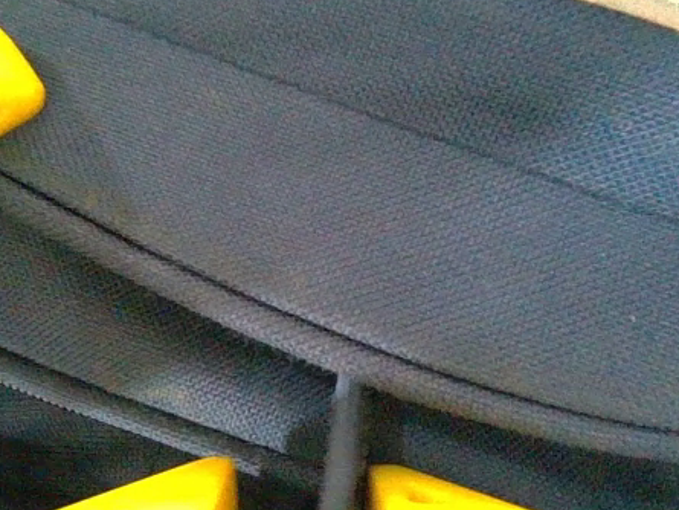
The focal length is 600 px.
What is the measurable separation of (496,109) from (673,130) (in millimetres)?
24

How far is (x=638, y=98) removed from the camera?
0.087 meters

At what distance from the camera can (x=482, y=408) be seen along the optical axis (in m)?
0.077

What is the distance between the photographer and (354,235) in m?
0.083

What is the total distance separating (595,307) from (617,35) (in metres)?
0.039

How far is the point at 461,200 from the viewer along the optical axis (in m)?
0.084

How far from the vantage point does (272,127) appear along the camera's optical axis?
0.285ft

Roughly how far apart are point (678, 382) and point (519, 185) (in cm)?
3.3

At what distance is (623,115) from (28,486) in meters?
0.116

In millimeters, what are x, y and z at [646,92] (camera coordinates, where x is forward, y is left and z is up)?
(87, -43, 23)

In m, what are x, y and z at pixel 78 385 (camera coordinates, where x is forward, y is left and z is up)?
(0.092, 0.041, -0.021)

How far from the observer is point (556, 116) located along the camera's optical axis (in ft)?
0.285

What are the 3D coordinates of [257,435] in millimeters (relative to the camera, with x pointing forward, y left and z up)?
(93, 13, -28)

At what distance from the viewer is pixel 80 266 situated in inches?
3.78

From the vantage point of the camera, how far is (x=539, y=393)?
78mm

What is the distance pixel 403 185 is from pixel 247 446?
46mm

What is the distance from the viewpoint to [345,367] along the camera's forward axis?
78 mm

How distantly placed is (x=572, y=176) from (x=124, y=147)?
0.208ft
